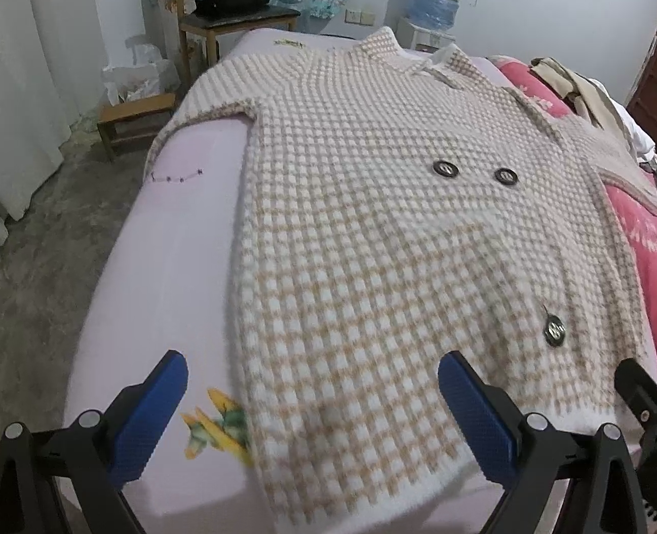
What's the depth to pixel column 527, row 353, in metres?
Pixel column 527, row 353 sits about 0.156 metres away.
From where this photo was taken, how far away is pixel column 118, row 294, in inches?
7.5 inches, roughly.
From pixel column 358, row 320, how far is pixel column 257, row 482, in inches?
About 4.5 inches.
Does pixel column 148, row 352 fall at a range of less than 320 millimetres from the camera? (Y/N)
Y
